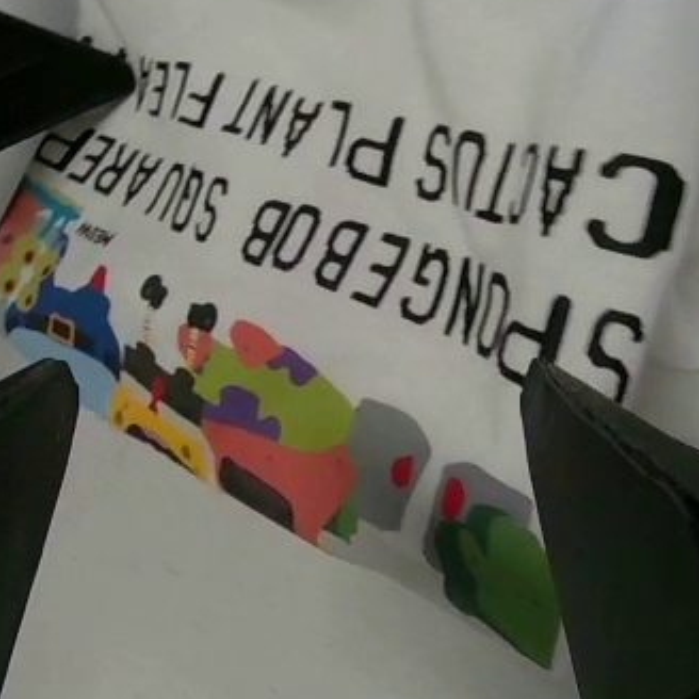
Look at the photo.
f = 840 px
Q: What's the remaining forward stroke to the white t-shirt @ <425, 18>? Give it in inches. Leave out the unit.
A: 4.8
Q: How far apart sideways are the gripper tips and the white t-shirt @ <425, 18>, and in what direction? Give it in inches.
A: right by 1.2
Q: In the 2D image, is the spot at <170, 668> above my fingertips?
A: no
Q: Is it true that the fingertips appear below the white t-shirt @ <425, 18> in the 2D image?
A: yes
